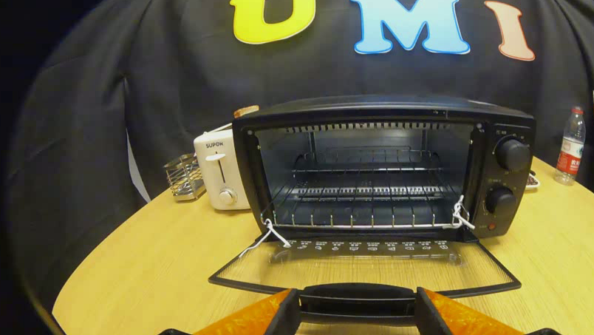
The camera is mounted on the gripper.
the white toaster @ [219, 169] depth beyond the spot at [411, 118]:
18.4 centimetres
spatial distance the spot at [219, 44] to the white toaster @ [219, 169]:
56.5 centimetres
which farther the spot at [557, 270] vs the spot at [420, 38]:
the spot at [420, 38]
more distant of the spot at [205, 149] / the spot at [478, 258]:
the spot at [205, 149]
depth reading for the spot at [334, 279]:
22.6 centimetres
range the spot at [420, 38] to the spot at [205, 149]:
62.8 centimetres
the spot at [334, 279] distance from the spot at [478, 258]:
17.2 centimetres
